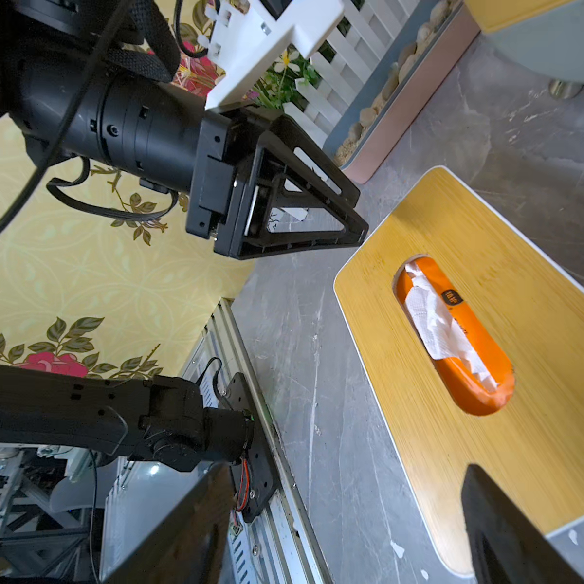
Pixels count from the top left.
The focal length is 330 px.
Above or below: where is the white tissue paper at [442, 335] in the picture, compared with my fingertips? Above.
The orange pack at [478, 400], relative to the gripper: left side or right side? Right.
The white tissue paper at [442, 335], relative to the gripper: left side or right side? Right.
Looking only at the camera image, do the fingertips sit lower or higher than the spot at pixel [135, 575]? Higher.
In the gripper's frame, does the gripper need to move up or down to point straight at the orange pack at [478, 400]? Down.
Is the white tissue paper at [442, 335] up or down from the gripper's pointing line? Down.
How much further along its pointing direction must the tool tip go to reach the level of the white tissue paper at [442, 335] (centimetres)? 10.4 centimetres.
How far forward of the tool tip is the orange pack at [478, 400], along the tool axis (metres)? 0.071 metres.
